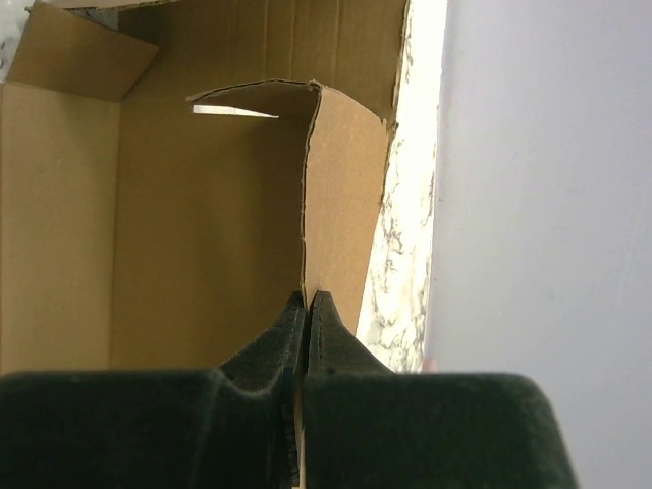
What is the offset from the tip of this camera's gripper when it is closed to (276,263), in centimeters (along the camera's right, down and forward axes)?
(-2.0, -1.2, 4.8)

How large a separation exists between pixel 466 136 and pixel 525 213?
0.413 ft

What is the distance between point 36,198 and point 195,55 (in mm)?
121

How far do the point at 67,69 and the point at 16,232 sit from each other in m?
0.094

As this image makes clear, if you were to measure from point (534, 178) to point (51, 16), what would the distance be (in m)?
0.481

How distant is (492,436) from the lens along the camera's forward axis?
0.096 ft

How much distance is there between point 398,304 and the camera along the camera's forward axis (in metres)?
0.560

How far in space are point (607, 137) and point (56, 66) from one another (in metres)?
0.488

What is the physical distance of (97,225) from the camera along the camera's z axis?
0.250m

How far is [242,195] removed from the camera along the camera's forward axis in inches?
8.05

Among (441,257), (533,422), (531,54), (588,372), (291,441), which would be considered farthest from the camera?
(441,257)

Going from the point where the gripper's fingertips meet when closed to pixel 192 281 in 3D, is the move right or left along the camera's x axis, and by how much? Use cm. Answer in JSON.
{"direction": "left", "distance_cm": 7.1}

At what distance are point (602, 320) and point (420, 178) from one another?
0.910 feet

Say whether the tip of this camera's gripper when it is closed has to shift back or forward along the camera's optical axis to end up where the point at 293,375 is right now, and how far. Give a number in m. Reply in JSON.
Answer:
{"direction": "back", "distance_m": 0.074}

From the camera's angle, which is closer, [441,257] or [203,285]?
[203,285]

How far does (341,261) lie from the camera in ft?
0.504

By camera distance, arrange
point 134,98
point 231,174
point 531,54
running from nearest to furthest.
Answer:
point 231,174 → point 134,98 → point 531,54

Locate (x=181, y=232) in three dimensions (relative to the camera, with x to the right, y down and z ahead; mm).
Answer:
(-83, -8, 225)

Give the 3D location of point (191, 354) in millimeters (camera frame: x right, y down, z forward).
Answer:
(-77, 60, 223)

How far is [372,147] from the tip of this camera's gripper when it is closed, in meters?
0.068

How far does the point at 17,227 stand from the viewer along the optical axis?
0.220 meters

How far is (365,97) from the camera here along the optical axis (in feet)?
0.586

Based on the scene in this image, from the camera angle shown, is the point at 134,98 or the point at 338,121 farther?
the point at 134,98

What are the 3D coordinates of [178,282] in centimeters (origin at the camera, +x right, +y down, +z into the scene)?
(-8.6, 2.0, 22.8)

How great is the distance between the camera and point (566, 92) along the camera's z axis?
1.419 ft

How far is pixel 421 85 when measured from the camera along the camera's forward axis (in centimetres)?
47.9

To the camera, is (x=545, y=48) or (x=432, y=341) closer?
(x=545, y=48)
